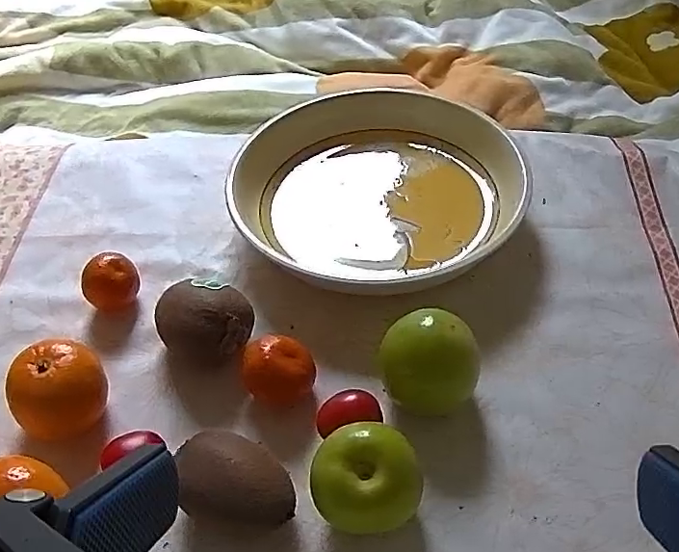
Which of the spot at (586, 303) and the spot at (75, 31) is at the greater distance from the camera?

spot at (75, 31)

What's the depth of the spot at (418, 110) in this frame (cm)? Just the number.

53.6

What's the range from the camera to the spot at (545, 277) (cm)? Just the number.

44.7

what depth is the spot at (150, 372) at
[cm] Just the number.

41.7

